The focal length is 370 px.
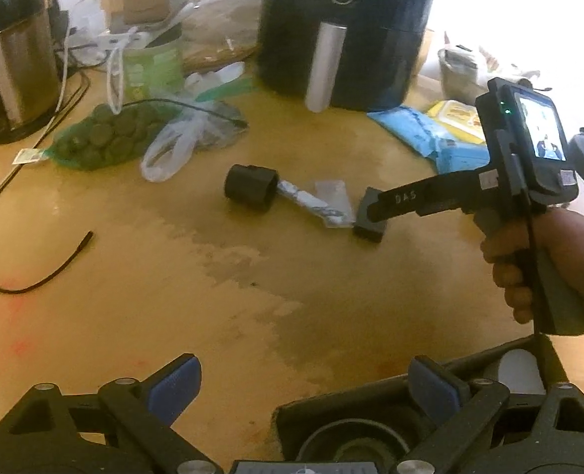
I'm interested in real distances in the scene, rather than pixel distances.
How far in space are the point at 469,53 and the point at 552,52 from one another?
1.080ft

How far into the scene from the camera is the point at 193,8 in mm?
485

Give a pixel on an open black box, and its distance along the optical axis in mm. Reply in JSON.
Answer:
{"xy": [308, 412], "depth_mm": 218}

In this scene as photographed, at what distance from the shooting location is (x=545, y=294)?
0.678ft

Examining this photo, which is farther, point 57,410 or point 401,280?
point 401,280

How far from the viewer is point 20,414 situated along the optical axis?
0.223ft

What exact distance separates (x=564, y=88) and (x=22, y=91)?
3.349 feet

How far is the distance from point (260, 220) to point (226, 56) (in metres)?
0.385

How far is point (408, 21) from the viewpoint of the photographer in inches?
17.58

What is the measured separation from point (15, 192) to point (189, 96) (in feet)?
0.881

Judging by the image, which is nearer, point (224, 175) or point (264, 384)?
point (264, 384)

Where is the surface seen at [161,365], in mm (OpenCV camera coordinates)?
(-108, 102, 277)

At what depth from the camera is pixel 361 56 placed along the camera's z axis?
0.485m

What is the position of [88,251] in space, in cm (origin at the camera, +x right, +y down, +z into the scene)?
(-20.6, 1.0, 33.7)

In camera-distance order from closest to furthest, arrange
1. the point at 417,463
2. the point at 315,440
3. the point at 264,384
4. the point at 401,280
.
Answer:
the point at 417,463
the point at 315,440
the point at 264,384
the point at 401,280

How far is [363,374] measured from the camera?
0.292 metres

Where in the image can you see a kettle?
(4,48)

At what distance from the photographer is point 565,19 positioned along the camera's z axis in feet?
1.736

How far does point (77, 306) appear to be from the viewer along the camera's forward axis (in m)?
0.298
